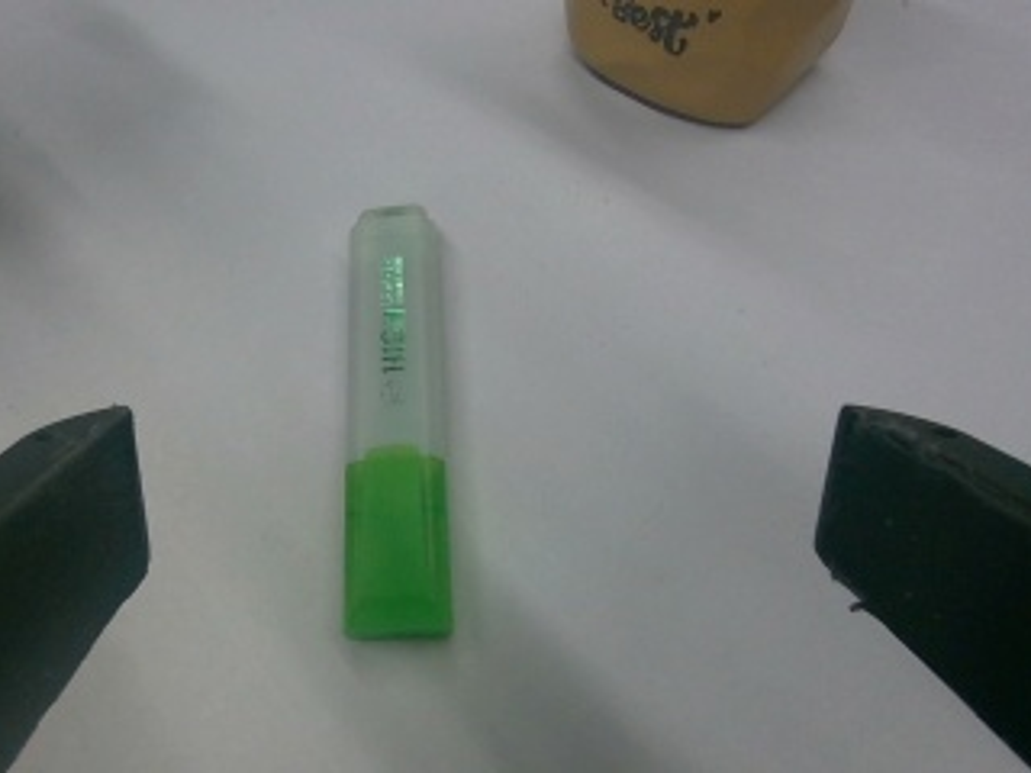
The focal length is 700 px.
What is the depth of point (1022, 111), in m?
0.211
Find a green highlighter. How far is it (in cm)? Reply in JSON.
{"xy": [397, 574], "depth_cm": 15.1}
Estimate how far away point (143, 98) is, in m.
0.268
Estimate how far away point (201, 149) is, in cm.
24.9
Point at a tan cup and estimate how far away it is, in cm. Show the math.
Pixel: (707, 56)
Endpoints: (584, 62), (813, 62)
Span in pixels = 813 - 584 = 229 px
Physical span ≈ 6.8 cm
Distance = focal length × physical span / span in pixels = 700 × 6.8 / 229 = 20.8 cm
